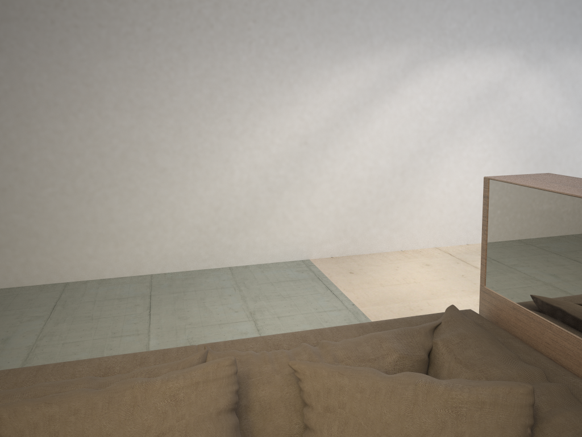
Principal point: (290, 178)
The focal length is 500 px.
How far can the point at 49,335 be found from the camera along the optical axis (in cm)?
277

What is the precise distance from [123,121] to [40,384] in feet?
9.07

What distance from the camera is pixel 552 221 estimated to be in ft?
3.95

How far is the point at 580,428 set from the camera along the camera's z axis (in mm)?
877

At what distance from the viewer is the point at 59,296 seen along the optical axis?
3353 mm

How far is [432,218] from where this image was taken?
432 cm

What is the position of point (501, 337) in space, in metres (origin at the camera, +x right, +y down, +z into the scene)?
(0.53, 0.40, 1.28)

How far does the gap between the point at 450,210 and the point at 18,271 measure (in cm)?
342

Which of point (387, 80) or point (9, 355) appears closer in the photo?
point (9, 355)

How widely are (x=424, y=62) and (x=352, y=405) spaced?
3589mm

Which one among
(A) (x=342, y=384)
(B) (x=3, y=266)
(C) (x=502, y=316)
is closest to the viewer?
(A) (x=342, y=384)

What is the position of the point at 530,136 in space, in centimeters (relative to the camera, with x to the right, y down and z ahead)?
(213, -37, 447)

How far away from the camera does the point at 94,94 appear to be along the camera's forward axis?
11.6 ft

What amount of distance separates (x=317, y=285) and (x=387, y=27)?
6.87ft

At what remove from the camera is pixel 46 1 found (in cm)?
337

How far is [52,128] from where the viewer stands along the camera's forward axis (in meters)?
3.48

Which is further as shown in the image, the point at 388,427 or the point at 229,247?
the point at 229,247

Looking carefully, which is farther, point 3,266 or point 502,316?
point 3,266

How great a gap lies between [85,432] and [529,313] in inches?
41.8

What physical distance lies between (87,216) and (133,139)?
2.10ft

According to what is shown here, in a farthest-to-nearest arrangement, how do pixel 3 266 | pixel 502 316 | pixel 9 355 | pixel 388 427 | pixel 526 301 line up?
pixel 3 266 → pixel 9 355 → pixel 502 316 → pixel 526 301 → pixel 388 427

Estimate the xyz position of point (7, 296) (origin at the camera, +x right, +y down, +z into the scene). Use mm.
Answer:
(-1907, 788, 3381)

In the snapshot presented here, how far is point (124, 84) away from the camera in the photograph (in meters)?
3.56
